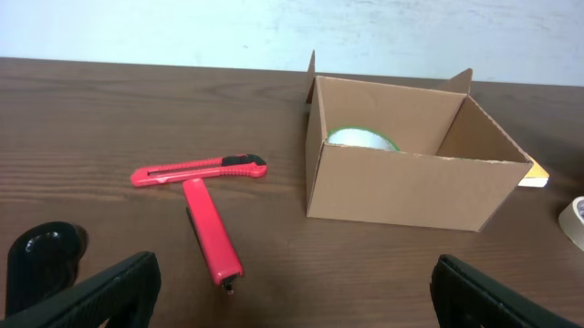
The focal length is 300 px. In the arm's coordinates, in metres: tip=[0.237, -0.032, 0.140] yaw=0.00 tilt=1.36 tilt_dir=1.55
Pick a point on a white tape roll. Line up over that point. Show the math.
White tape roll: pixel (570, 219)
Where the gripper would land: below the image
Gap right in the image ≈ 0.320 m
Gap up in the image ≈ 0.162 m
Image right, in the arm's axes = (cos(yaw), sin(yaw)) = (cos(0.00), sin(0.00)) = (1.000, 0.000)
Image up, in the arm's axes = (-sin(yaw), cos(yaw)) = (0.000, 1.000)
Move = gap right × image right + gap up × image up = 0.320 × (1.000, 0.000) + 0.162 × (0.000, 1.000) = (0.320, 0.162) m
Goal = tip + move = (0.237, -0.032) + (0.320, 0.162) = (0.557, 0.130) m
Distance to move = √(0.320² + 0.162²) = 0.359 m
Already lined up (within 0.02 m)? 0.359 ≥ 0.02, so no
